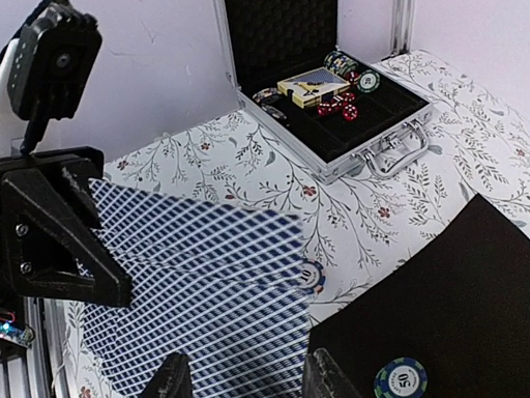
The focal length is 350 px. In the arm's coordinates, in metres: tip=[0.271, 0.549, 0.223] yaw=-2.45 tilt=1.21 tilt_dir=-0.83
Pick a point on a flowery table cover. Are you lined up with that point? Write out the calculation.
Flowery table cover: at (367, 223)
Where the gripper would land, going straight down: (249, 370)
Error right in the image ~ 0.106 m
Error up in the image ~ 0.194 m
Image right, in the arm's axes = (cos(yaw), sin(yaw)) = (cos(-2.45), sin(-2.45)) = (-0.770, -0.638)
Image up, in the arm's axes = (-sin(yaw), cos(yaw)) = (0.638, -0.770)
Move = error right * image right + error up * image up = 0.106 * (-0.770, -0.638) + 0.194 * (0.638, -0.770) = (0.042, -0.217) m
Goal = tip + move = (0.271, 0.549) + (0.042, -0.217) = (0.313, 0.332) m
Distance to move = sqrt(0.042**2 + (-0.217)**2) = 0.221 m
Lined up (within 0.02 m)? 0.221 >= 0.02, so no
